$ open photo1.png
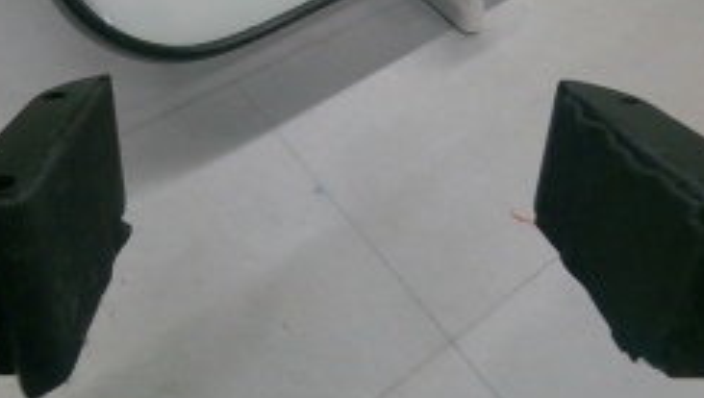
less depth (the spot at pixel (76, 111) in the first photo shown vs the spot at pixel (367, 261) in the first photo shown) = the spot at pixel (76, 111) in the first photo shown
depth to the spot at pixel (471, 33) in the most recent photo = 20.4 centimeters
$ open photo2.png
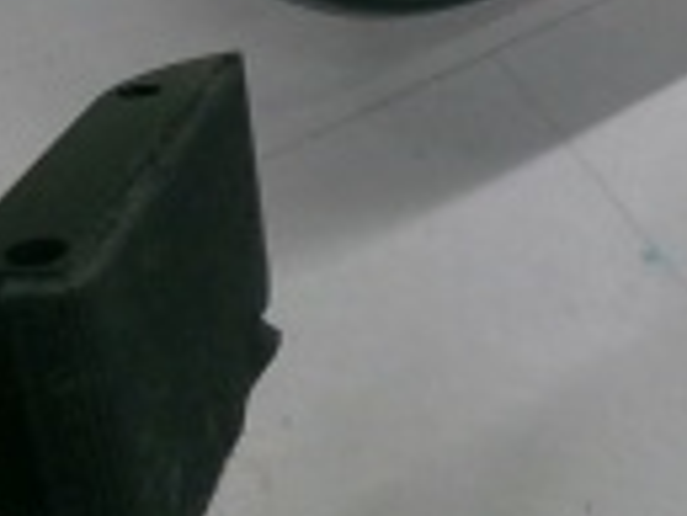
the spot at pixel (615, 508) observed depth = 13.9 centimeters
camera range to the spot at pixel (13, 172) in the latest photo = 17.1 centimeters
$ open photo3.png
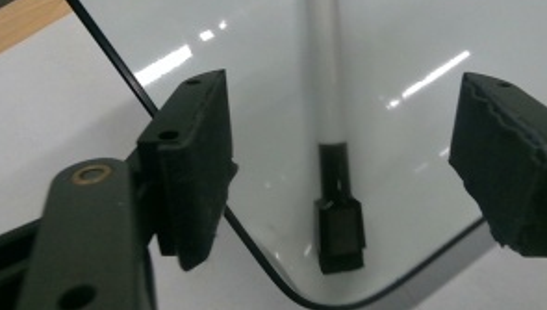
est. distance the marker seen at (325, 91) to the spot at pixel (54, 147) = 20.9 centimeters
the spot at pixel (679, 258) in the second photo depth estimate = 15.7 centimeters
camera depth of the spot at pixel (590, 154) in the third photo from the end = 9.6 centimeters
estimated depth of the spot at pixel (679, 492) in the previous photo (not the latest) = 13.9 centimeters
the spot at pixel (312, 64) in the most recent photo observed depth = 13.6 centimeters
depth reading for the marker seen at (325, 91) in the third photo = 13.8 centimeters
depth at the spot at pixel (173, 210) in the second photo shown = 8.9 centimeters
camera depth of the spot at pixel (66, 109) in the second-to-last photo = 17.6 centimeters
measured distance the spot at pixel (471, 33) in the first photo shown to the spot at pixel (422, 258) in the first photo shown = 8.4 centimeters
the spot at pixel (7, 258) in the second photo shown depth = 8.1 centimeters
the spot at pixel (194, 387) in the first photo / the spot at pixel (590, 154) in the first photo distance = 9.1 centimeters
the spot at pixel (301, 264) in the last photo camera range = 14.5 centimeters
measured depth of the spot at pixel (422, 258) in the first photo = 16.0 centimeters
